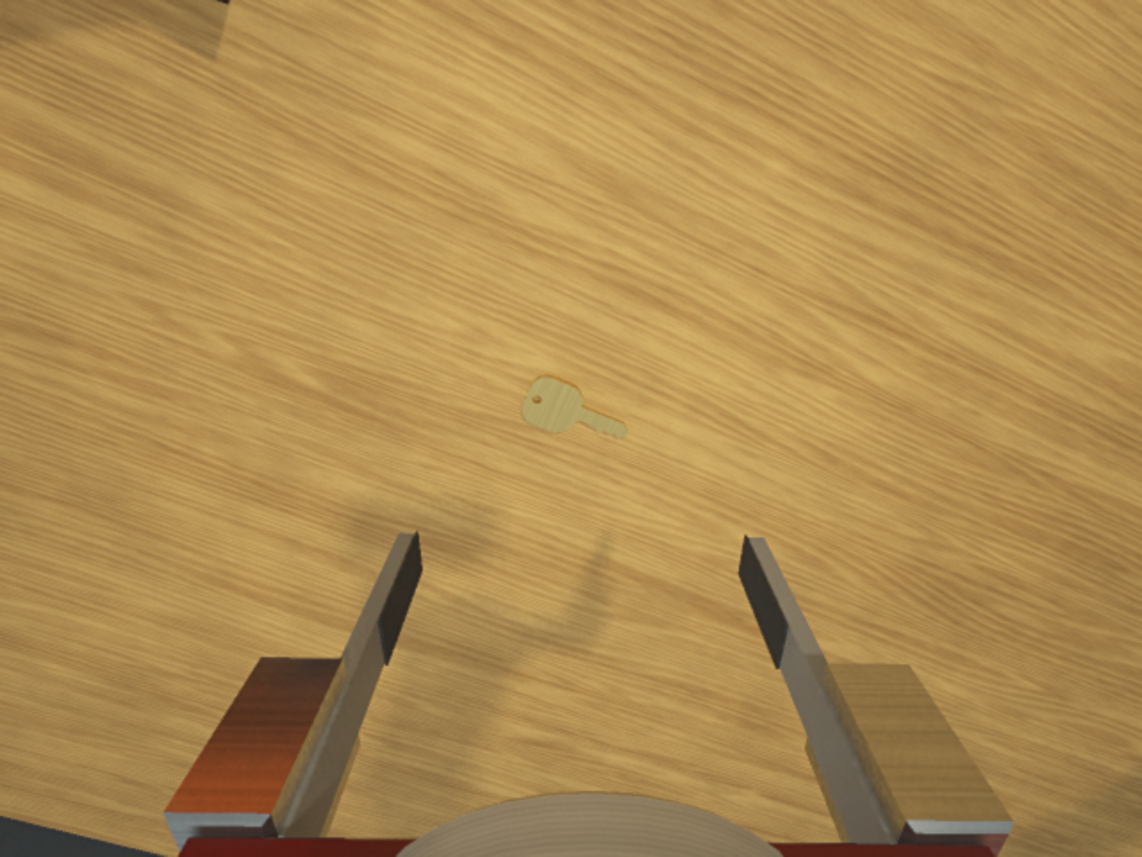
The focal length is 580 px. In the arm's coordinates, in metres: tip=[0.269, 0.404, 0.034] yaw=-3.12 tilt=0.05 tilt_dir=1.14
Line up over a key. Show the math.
Key: pixel (564, 407)
Going straight down, the gripper lands at: (584, 380)
Gap right in the picture: about -0.008 m
Gap up in the picture: about -0.011 m
Picture right, in the arm's axes = (cos(yaw), sin(yaw)) = (cos(-3.12), sin(-3.12)) = (-1.000, -0.022)
Picture up, in the arm's axes = (-sin(yaw), cos(yaw)) = (0.022, -1.000)
Move = gap right * picture right + gap up * picture up = -0.008 * (-1.000, -0.022) + (-0.011) * (0.022, -1.000) = (0.008, 0.011) m
New position = tip + move = (0.269, 0.404) + (0.008, 0.011) = (0.277, 0.415) m
Length of the move = sqrt(0.008^2 + 0.011^2) = 0.014 m
Lined up before the move (within 0.02 m)? 0.014 < 0.02, so yes
